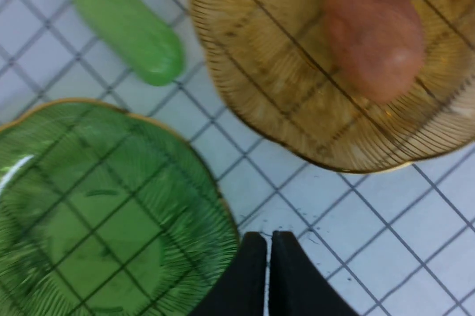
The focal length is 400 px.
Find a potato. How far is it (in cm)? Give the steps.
Position in the image: (373, 24)
Opposite edges: (331, 50), (424, 50)
Apparent span = 424 - 331 = 93 px
Actual span ≈ 6.2 cm
Depth = focal length · actual span / apparent span = 400 · 6.2 / 93 = 26.7 cm
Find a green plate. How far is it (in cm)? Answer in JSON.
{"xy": [107, 237], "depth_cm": 34.3}
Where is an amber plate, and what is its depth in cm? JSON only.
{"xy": [286, 91], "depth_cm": 32.8}
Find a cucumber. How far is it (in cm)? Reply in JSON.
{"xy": [130, 28], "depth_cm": 30.3}
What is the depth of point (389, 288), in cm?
32.1
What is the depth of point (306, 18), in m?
0.33
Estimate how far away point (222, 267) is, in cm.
32.8
